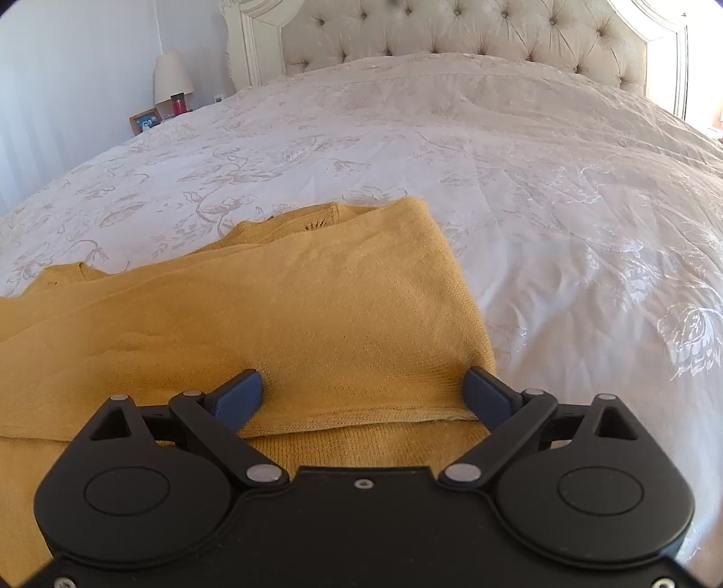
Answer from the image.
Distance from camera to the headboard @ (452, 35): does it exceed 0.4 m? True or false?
True

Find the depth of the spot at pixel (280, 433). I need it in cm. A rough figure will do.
I'd say 11 cm.

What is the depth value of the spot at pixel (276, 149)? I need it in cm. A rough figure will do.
The depth is 42 cm.

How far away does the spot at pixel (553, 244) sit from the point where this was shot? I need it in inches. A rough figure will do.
The depth is 8 in.

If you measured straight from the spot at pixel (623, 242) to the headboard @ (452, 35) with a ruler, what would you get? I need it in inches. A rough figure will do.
That's roughly 38 in.

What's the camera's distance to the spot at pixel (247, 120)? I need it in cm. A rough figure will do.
Estimated at 64 cm.

